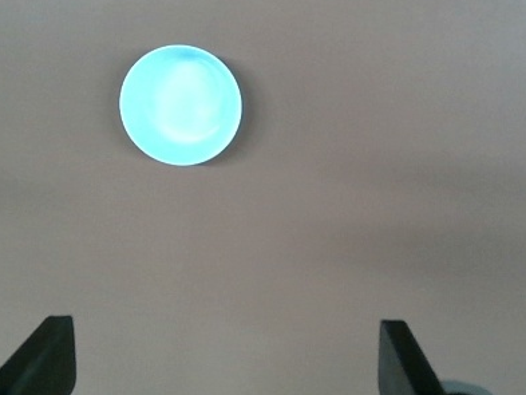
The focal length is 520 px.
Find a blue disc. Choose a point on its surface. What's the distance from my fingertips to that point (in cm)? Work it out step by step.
Where the fingertips would meet: pixel (231, 331), depth ≈ 16.4 cm
Blue disc: pixel (180, 97), depth ≈ 54.8 cm
Ahead = object depth - fingertip depth = 54.8 - 16.4 = 38.4 cm
Right of the fingertips ≈ -8.0 cm
Down from the fingertips ≈ -10.8 cm
Total distance = sqrt(ahead^2 + right^2 + down^2) = sqrt(38.4^2 + (-8.0)^2 + (-10.8)^2) = 40.7 cm
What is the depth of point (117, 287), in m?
0.597
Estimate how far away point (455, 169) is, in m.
0.567
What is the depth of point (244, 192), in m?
0.572
